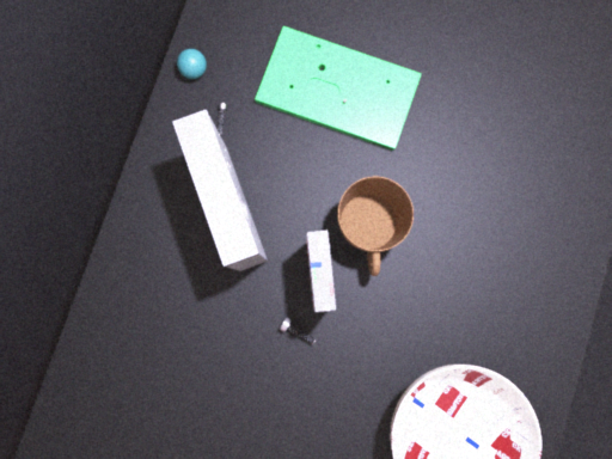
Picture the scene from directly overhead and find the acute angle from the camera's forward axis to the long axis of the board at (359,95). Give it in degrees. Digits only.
71
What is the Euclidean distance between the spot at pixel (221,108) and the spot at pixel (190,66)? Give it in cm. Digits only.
6.8
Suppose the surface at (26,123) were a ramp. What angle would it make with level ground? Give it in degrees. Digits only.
90
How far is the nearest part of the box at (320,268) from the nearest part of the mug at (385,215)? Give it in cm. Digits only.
2.0
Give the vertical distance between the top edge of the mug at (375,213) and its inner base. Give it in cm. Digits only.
7.8
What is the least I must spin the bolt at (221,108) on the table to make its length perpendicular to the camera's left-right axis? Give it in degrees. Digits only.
5
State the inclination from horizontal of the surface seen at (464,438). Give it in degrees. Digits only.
0
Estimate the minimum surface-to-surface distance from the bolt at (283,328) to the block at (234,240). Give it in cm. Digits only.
8.0
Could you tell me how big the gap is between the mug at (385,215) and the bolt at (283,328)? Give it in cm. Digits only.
11.2
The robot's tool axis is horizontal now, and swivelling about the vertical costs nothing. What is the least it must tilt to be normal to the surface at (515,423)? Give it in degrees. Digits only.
30
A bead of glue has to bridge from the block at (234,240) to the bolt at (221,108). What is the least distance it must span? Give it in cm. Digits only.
1.4
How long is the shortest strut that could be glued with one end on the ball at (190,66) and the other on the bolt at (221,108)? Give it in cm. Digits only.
4.5
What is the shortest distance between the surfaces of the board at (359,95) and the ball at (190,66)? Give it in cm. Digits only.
7.9
